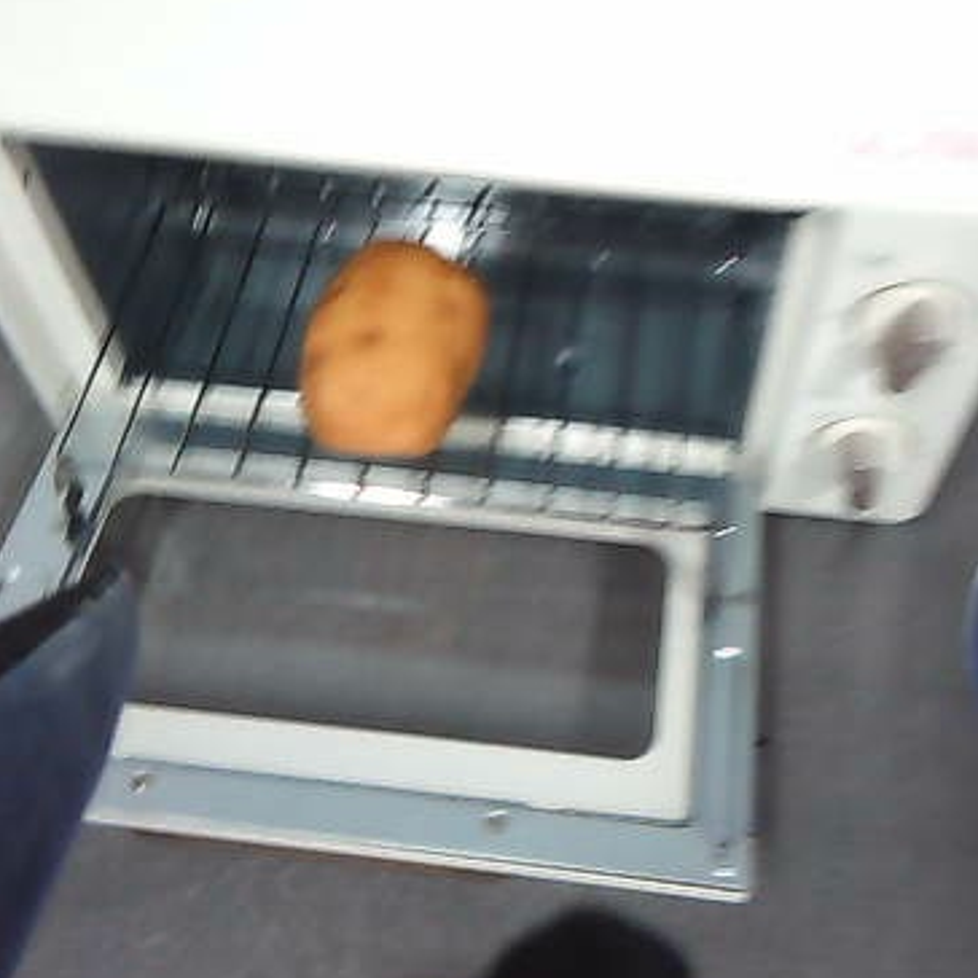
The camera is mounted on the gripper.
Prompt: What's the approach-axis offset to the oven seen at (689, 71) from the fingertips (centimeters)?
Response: 29.2 centimeters

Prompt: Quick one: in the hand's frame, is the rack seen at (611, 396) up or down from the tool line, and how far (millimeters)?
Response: down: 132 millimeters

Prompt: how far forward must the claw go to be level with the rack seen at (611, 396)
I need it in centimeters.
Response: 37.2 centimeters

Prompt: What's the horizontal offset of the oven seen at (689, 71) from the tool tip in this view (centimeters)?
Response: right: 3.8 centimeters

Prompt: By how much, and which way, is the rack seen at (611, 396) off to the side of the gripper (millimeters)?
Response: right: 17 millimeters

